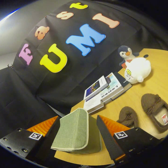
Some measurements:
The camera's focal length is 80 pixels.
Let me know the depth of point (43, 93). 991 mm
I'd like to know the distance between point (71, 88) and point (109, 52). 644 mm
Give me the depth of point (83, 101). 827 mm
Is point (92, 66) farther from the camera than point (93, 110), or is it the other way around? point (92, 66)
